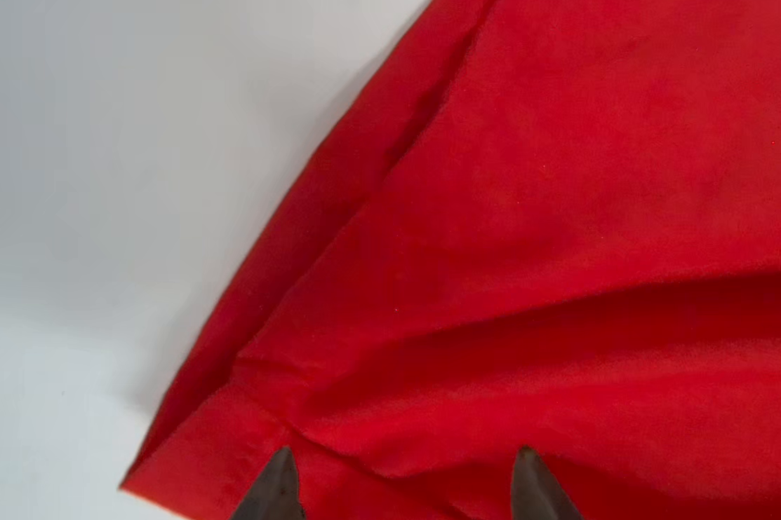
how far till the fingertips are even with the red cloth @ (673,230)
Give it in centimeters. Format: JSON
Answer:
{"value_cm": 7.7}
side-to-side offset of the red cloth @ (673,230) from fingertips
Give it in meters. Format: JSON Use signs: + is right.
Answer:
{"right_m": 0.094}
